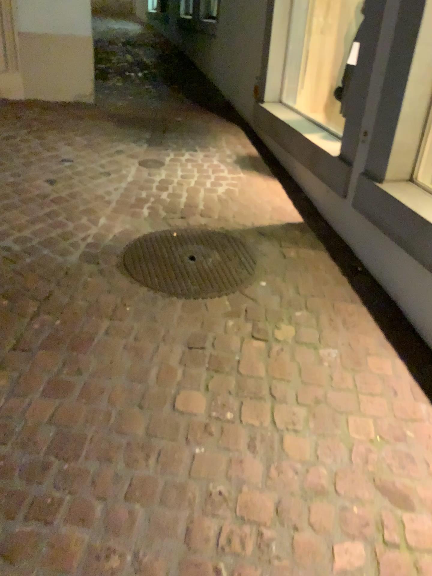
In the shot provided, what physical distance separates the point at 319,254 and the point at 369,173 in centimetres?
47

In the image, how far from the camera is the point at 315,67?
13.0ft

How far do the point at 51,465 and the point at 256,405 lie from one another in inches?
26.1

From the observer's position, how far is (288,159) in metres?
3.37

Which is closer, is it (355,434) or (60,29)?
(355,434)

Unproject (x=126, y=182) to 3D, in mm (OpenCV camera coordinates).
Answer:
(-583, -651, 3160)

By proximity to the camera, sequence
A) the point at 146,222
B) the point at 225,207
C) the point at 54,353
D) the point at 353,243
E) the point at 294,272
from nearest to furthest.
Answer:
the point at 54,353 → the point at 294,272 → the point at 353,243 → the point at 146,222 → the point at 225,207

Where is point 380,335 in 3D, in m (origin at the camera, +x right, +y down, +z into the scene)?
(0.68, 0.22, 1.98)

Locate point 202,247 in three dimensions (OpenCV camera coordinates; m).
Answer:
(-0.07, -0.18, 2.54)

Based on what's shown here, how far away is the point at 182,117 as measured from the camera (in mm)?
4613

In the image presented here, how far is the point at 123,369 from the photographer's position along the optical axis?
1739 mm

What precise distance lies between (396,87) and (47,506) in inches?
82.9

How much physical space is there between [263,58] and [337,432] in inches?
129

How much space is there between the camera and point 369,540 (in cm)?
126

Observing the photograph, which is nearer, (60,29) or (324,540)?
(324,540)

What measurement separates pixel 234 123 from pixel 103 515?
13.0 ft

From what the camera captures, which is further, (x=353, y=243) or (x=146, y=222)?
(x=146, y=222)

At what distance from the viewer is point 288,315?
206 cm

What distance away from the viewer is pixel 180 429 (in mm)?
1521

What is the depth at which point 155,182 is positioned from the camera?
3201 mm

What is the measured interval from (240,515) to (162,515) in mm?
210

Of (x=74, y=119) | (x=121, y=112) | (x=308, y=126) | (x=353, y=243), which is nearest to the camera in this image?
(x=353, y=243)

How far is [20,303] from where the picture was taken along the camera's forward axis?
79.6 inches
